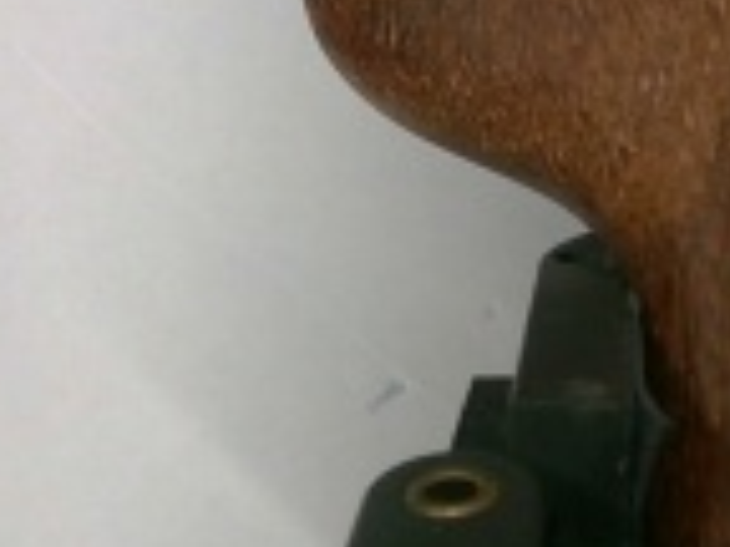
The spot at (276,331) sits 0.174 metres from the camera.
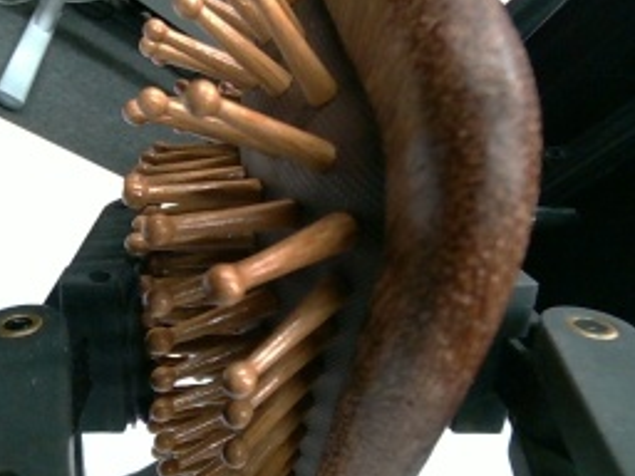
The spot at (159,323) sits 0.080 metres from the camera.
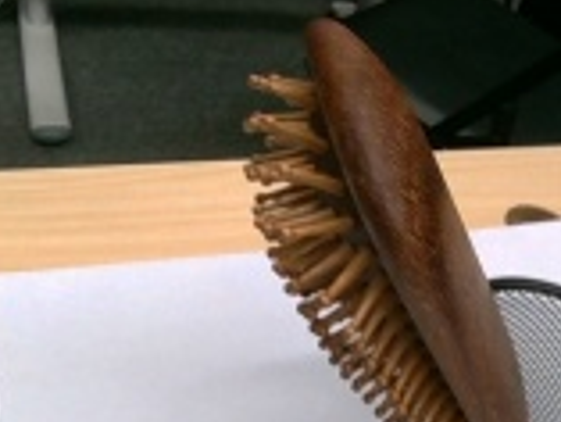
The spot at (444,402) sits 0.197 metres from the camera.
